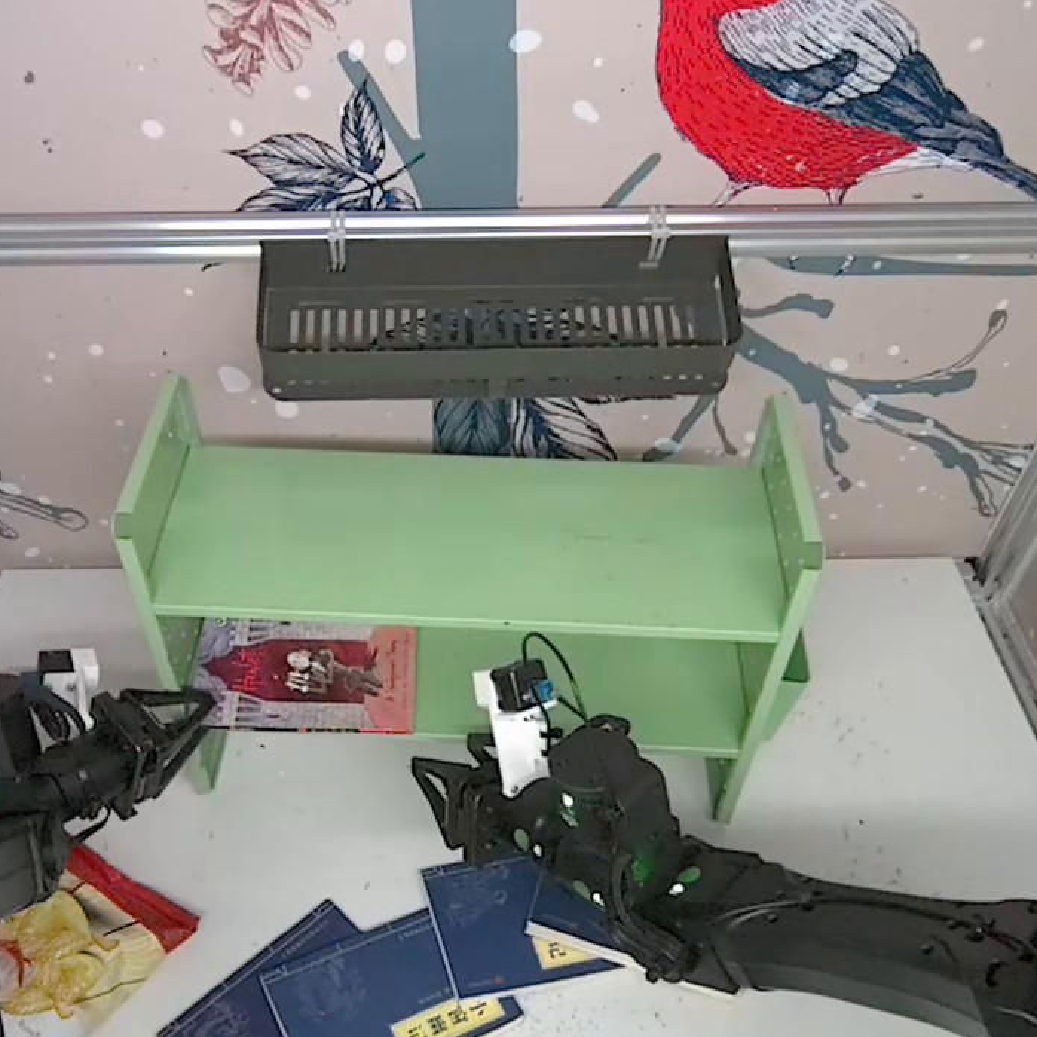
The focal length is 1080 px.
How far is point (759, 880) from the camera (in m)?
0.636
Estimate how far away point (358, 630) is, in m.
0.996
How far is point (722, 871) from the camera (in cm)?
66.4
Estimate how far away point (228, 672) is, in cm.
96.7
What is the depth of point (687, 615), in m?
0.815
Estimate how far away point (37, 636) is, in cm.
118.4
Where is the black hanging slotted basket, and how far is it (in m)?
(339, 315), 0.953 m
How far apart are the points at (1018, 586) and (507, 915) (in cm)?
75.1
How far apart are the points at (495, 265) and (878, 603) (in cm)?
58.4
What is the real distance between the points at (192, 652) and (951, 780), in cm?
74.5
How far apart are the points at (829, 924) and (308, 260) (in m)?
0.680
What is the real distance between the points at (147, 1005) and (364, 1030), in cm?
18.8
